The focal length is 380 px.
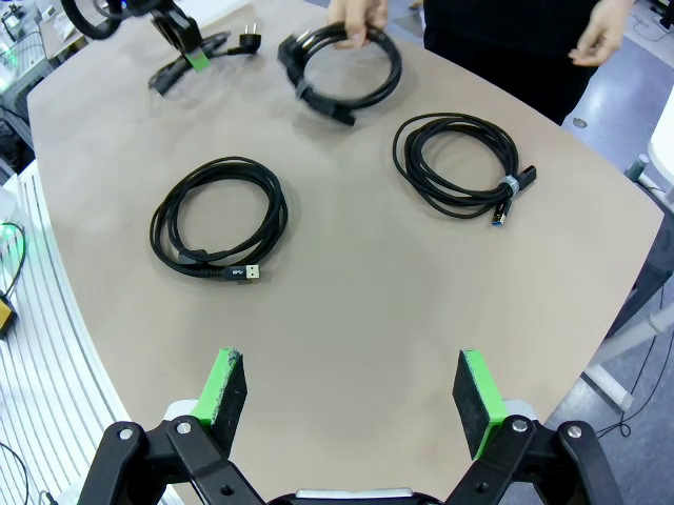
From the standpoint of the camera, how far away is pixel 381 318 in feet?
1.103

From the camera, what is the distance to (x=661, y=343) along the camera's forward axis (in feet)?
3.438

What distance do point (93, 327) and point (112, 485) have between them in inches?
14.93

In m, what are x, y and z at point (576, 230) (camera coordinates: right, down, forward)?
(0.255, -0.033, 0.351)

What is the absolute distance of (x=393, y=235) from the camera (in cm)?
37.3

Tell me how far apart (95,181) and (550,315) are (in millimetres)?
599

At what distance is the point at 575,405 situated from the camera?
1.039 metres

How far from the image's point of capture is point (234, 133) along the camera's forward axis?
46.9 centimetres

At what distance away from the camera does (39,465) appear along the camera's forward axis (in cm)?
42.5

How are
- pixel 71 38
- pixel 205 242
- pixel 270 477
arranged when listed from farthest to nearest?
pixel 71 38 > pixel 205 242 > pixel 270 477

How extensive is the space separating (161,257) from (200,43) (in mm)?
272

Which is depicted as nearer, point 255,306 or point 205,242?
point 255,306

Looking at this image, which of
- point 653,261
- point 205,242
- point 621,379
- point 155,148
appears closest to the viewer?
point 205,242

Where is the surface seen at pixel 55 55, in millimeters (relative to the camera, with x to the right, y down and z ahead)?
(-1268, -928, 1179)

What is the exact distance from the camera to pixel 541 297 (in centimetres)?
32.5

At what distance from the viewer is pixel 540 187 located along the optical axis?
37.9 centimetres

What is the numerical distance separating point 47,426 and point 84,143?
480 mm

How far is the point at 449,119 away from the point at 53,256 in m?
0.745

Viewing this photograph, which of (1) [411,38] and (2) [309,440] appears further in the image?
(1) [411,38]

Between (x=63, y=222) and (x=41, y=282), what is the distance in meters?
0.255

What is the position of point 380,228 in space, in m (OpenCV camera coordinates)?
(0.042, -0.033, 0.378)

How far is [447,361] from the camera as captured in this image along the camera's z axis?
0.312 meters

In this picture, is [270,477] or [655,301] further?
[655,301]
